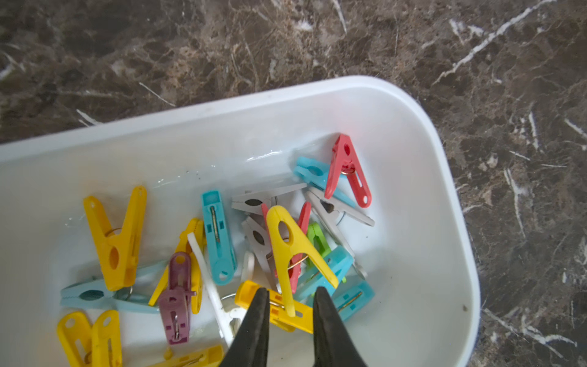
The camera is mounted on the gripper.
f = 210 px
the yellow clothespin at column 297, row 251 distance from lens - 11.9 cm
lateral move to align with the yellow clothespin at column 297, row 251 - 0.4 cm to the right
